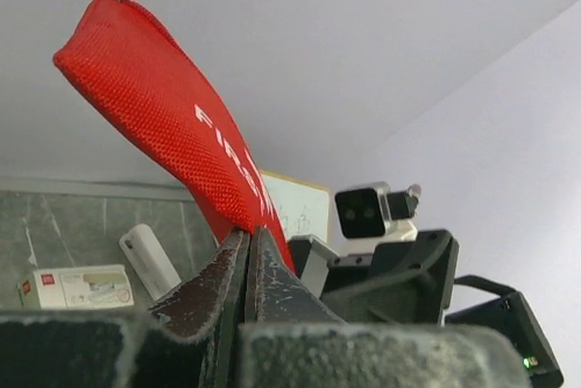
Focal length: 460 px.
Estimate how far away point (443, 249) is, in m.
0.28
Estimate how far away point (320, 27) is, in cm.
58.4
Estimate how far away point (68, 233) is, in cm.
56.9
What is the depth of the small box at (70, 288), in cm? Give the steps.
Physical size: about 11.6 cm
Opposite edges: (20, 292), (129, 285)
Size in pixels = sqrt((129 - 20)^2 + (292 - 285)^2) = 109 px
Distance from the camera = focal length * physical size / size in pixels = 460 * 11.6 / 109 = 49.0 cm
